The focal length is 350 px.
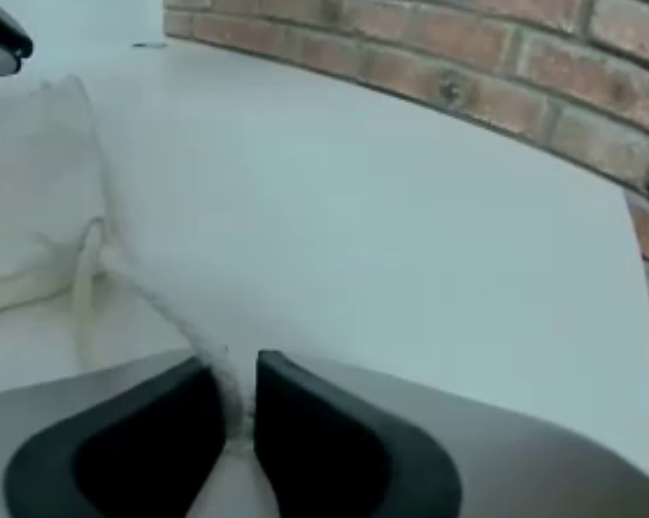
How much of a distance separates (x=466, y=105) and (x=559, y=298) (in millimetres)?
278

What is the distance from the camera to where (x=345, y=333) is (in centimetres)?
15.2

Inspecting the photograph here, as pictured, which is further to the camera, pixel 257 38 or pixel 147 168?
pixel 257 38

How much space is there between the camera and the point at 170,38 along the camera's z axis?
0.587 metres

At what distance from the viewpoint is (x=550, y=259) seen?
215mm

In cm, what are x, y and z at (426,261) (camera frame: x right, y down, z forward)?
(5.6, 0.2, 19.6)

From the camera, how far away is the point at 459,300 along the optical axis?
177mm

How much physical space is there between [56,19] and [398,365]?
2.530 feet

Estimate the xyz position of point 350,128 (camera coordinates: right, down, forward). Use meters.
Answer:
(0.027, -0.122, 0.322)

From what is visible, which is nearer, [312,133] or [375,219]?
[375,219]

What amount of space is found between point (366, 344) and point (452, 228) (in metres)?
0.110

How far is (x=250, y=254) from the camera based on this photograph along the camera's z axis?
16.6 centimetres

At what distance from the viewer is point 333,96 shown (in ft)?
1.281

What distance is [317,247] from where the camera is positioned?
18.9 cm

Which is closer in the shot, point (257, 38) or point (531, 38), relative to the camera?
point (531, 38)

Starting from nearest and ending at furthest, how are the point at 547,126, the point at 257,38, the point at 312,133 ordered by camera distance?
1. the point at 312,133
2. the point at 547,126
3. the point at 257,38

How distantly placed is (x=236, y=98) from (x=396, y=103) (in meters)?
0.195

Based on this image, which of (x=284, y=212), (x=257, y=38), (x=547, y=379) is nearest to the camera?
(x=547, y=379)

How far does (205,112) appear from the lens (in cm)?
30.3

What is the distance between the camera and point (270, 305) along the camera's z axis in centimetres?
15.1

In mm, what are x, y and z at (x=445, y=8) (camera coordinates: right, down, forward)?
(150, -272, 335)

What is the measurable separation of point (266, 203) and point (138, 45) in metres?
0.560

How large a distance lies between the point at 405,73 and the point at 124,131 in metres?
0.336
